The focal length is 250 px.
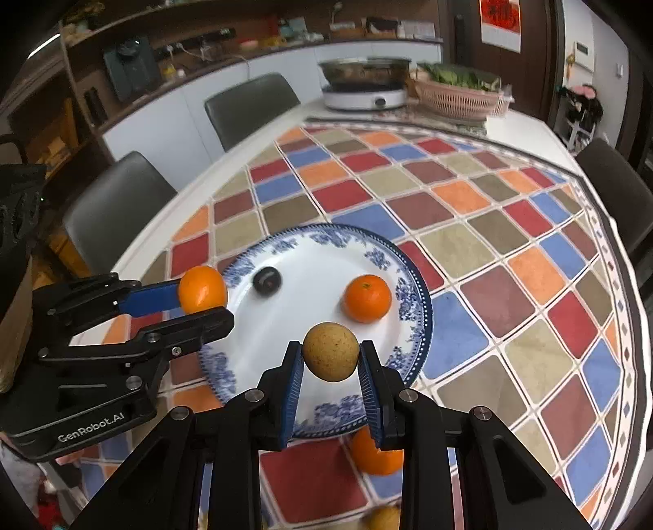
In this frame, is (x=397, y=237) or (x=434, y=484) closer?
(x=434, y=484)

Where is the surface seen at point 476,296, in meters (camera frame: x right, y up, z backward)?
(0.141, -0.015, -0.215)

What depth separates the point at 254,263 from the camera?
265mm

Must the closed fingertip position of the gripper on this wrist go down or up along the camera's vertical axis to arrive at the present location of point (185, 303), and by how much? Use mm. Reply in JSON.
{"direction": "up", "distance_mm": 24}

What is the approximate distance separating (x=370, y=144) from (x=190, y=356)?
1.467 ft

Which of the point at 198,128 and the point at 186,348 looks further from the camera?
the point at 198,128

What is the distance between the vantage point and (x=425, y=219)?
11.14 inches

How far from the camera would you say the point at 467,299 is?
0.21m

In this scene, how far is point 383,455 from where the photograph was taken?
0.417ft

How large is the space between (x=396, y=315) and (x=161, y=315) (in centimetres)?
26.6

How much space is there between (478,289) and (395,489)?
195mm

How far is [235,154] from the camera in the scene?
1.619 ft

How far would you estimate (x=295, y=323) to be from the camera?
22.4cm

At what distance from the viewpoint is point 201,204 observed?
0.38 metres

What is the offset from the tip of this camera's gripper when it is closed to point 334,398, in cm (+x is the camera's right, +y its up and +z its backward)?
(0.2, -5.3, -4.6)

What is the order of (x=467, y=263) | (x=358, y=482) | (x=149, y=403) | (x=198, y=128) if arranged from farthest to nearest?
1. (x=198, y=128)
2. (x=467, y=263)
3. (x=358, y=482)
4. (x=149, y=403)

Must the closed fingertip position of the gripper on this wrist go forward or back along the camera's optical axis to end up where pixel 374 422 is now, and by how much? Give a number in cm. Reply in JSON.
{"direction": "back", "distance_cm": 5.6}

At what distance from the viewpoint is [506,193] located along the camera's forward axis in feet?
0.98

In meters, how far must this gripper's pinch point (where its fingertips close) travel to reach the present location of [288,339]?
0.10

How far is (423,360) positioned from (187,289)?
166 millimetres

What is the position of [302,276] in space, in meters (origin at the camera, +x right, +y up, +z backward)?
(-0.028, 0.005, -0.254)

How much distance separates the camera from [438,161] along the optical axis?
14.28 inches

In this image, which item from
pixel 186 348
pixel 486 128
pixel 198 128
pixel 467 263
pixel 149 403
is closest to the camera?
pixel 149 403

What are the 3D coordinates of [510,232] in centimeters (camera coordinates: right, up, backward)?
(22.7, 6.0, -25.4)

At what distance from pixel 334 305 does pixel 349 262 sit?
0.05 metres

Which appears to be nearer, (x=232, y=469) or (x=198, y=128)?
(x=232, y=469)

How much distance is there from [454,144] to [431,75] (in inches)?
12.10
